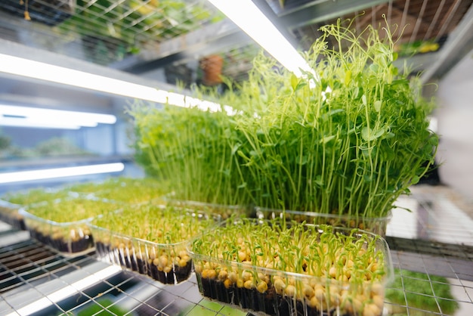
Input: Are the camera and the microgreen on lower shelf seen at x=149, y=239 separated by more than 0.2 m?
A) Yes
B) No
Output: A) Yes
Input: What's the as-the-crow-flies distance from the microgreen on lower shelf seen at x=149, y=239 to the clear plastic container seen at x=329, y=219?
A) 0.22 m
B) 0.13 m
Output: A) 0.22 m
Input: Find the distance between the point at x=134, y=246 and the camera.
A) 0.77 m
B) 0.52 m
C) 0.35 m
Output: C) 0.35 m
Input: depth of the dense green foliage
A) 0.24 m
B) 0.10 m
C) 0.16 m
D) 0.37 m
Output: D) 0.37 m
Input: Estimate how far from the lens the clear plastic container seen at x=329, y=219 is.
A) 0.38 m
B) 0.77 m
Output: A) 0.38 m
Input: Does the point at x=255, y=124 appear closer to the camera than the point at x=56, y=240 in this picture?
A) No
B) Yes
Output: B) Yes
